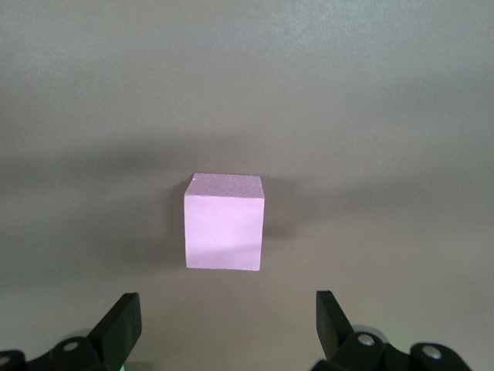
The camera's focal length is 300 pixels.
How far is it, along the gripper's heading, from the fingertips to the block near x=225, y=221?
2.1in
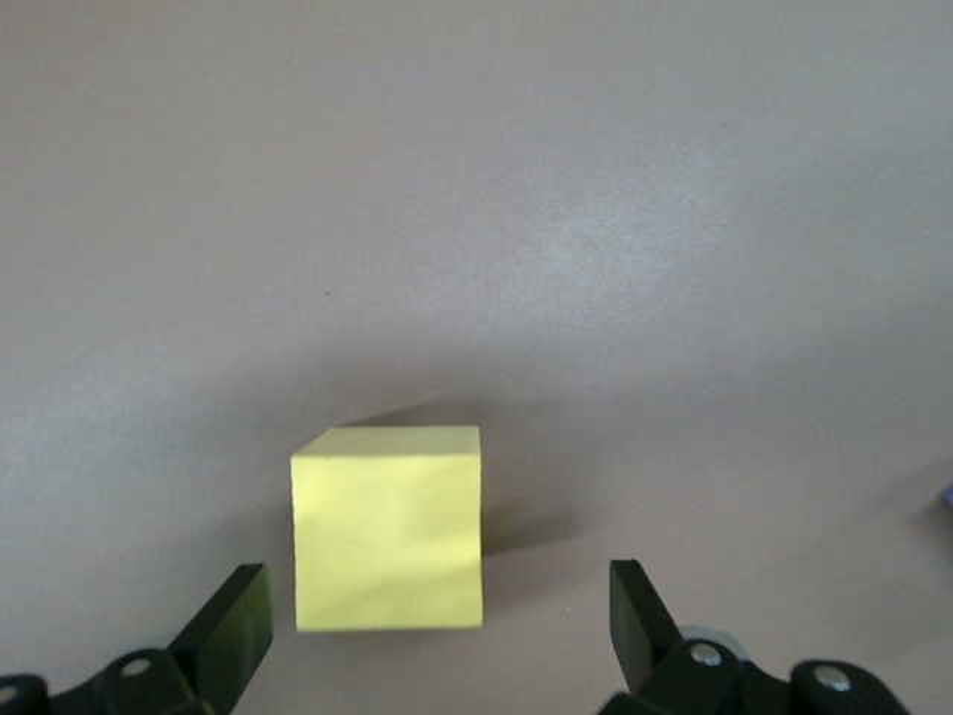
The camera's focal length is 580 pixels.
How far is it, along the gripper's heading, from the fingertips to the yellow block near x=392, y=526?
1.0in
